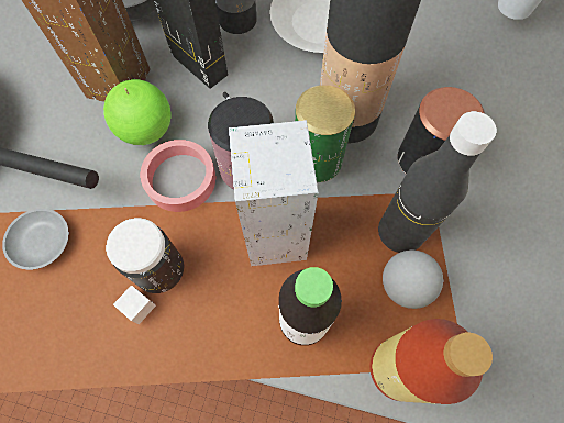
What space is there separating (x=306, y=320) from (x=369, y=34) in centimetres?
27.9

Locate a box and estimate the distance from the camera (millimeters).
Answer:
[274, 190], 362 millimeters

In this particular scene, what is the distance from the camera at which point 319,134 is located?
477 mm

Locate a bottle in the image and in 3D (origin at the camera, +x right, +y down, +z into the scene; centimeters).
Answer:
(312,313), at (2.6, 8.7, 36.8)

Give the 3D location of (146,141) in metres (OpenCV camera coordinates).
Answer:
(-0.176, -0.091, 0.573)

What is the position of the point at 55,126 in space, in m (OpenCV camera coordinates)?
(-0.318, -0.119, 0.621)

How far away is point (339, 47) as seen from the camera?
46.5cm

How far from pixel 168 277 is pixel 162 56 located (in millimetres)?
359

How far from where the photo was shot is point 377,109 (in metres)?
0.554

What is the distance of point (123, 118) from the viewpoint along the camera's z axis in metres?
0.545

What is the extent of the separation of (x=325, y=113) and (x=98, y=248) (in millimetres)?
326

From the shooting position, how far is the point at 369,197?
22.68 inches

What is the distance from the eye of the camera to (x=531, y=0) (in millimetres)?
612

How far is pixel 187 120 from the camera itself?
0.625 metres

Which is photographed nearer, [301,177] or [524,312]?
[301,177]

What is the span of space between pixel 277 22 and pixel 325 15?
8.1 cm

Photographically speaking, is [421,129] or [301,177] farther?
[421,129]

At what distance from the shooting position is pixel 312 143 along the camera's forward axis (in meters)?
0.497
